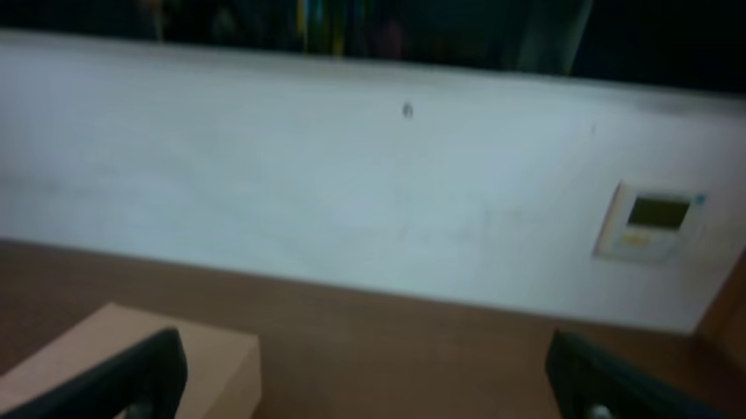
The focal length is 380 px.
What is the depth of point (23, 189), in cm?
70.7
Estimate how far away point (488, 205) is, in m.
0.614
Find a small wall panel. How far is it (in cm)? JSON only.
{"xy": [655, 219], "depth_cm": 58.3}
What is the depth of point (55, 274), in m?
0.656
